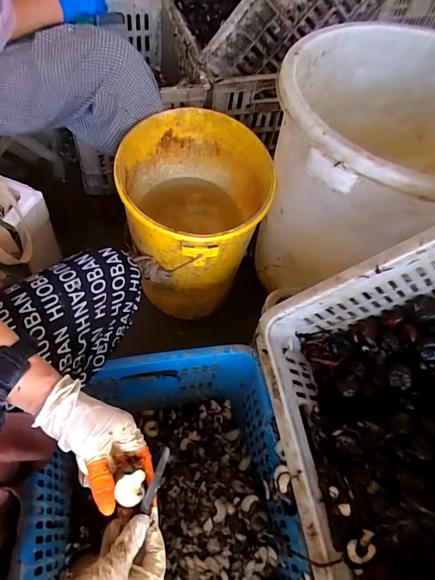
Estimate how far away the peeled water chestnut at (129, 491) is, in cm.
37.5
